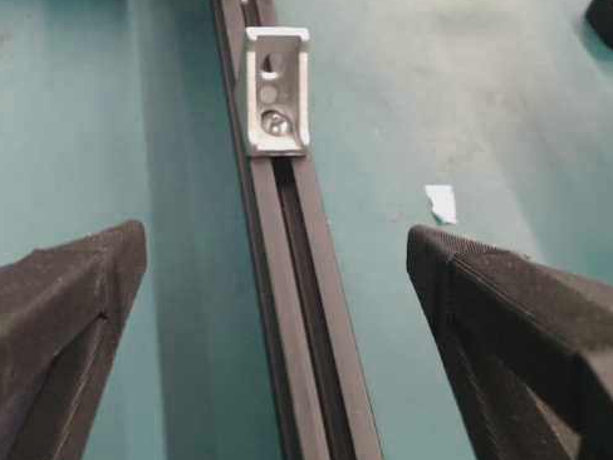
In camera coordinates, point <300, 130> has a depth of 24.0 cm.
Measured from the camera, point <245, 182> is 24.2 cm away.
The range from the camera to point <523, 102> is 34.1 cm.
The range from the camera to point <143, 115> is 29.1 cm.
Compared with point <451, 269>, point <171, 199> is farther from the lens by 13.2 cm.
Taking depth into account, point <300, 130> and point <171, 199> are 5.6 cm apart.
